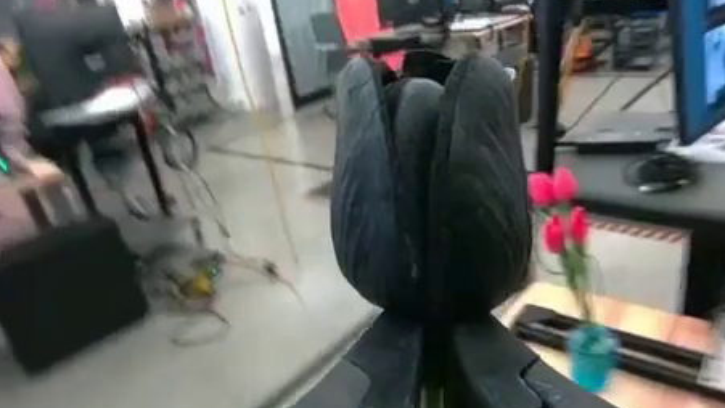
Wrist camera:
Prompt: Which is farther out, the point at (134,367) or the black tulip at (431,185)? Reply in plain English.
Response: Given the point at (134,367) and the black tulip at (431,185), the farther one from the lens is the point at (134,367).

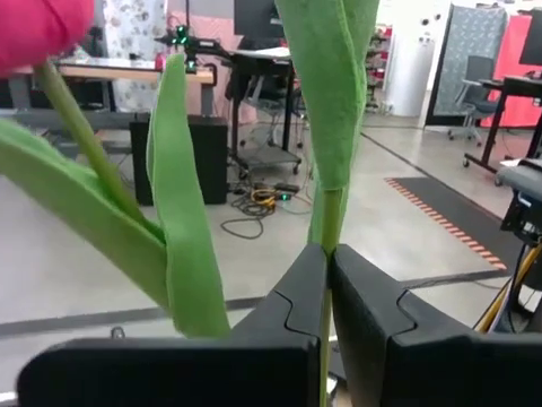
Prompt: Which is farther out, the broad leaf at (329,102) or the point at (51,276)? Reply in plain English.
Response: Given the broad leaf at (329,102) and the point at (51,276), the farther one from the lens is the point at (51,276).

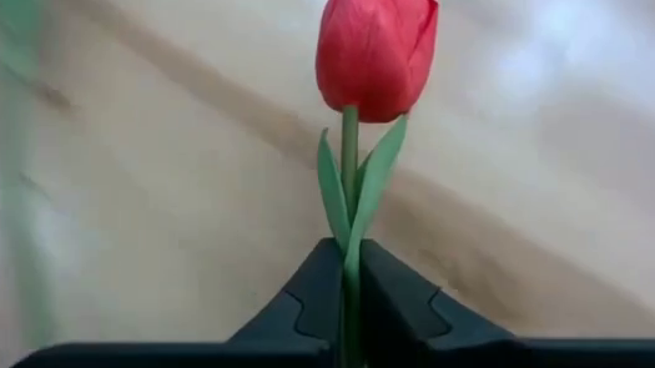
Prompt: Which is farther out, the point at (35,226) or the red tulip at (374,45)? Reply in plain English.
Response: Given the point at (35,226) and the red tulip at (374,45), the farther one from the lens is the point at (35,226).

